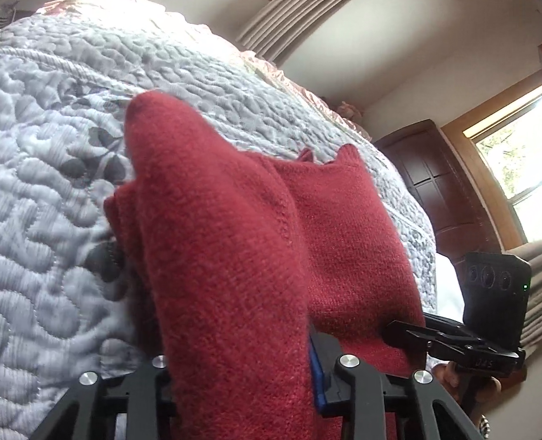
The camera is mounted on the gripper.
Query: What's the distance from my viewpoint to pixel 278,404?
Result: It's about 6.4 cm away.
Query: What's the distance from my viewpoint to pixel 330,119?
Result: It's about 124.2 cm away.
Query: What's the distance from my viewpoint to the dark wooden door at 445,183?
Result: It's about 129.4 cm away.
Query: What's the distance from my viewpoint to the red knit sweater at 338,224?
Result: It's about 17.0 cm away.
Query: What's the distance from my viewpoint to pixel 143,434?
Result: It's about 4.0 cm away.
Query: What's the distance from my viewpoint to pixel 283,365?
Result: It's about 7.2 cm away.
